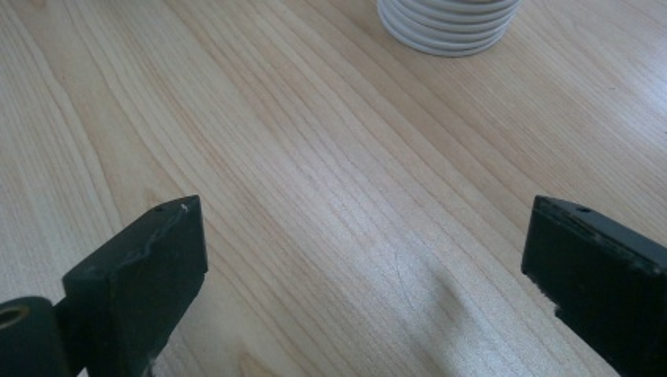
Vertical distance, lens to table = 12.7 cm
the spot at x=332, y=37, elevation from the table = 0.0 cm
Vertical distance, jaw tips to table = 2.3 cm
